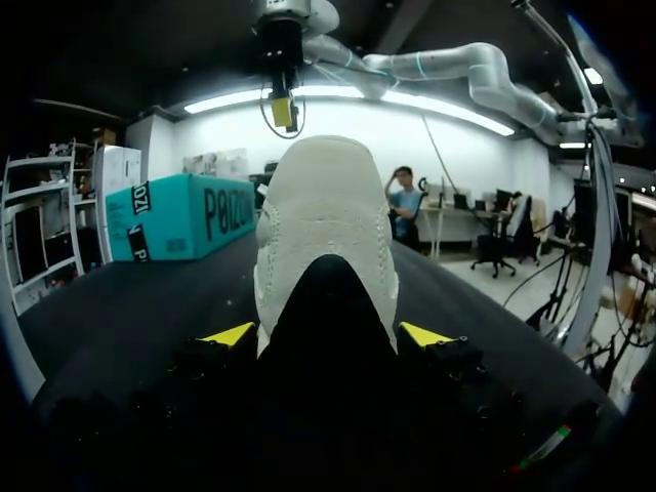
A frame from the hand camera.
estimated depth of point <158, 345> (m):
0.1
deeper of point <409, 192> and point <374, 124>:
point <374, 124>
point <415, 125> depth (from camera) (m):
3.0
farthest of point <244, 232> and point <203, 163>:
point <203, 163>
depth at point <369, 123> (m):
3.0
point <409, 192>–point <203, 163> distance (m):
3.2
